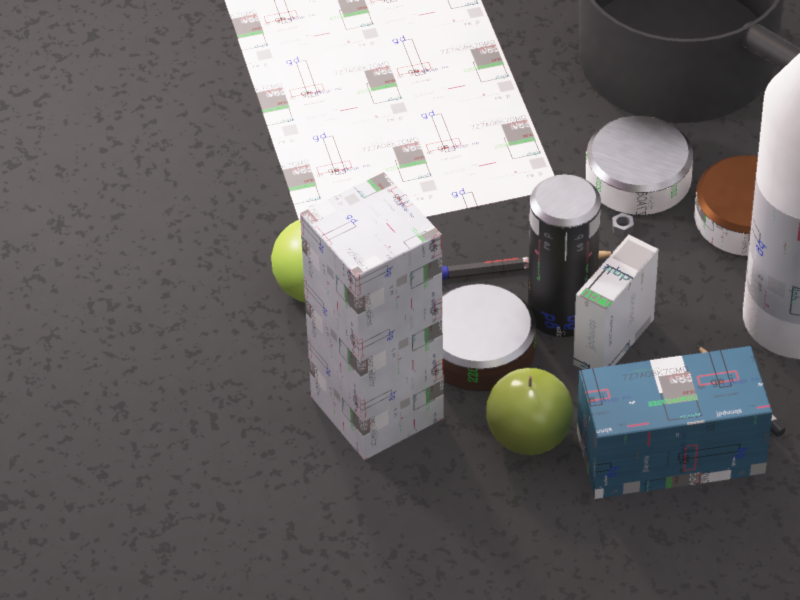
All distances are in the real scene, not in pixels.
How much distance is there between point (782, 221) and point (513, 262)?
252mm

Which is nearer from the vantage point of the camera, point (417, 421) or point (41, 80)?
point (417, 421)

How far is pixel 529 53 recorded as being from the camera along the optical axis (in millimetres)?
2580

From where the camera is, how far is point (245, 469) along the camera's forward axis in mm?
2292

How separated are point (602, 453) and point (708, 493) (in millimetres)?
97

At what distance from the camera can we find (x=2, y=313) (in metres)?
2.399

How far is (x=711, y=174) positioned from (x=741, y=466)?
279 mm

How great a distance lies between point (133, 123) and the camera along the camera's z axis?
2534mm

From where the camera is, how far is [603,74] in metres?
2.523

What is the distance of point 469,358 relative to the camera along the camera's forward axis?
2314mm

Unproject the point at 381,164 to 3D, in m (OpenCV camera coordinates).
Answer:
(-0.015, -0.110, 2.497)

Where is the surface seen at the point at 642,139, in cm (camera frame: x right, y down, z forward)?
(19.4, -12.9, 246.2)

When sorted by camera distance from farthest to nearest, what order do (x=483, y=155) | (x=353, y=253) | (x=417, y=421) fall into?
(x=483, y=155)
(x=417, y=421)
(x=353, y=253)

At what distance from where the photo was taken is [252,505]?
2.270m

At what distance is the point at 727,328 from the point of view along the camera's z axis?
2375 millimetres

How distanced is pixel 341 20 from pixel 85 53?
0.218m

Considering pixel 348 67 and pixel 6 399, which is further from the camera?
pixel 348 67

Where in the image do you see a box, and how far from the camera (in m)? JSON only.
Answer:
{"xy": [374, 314], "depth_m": 2.182}
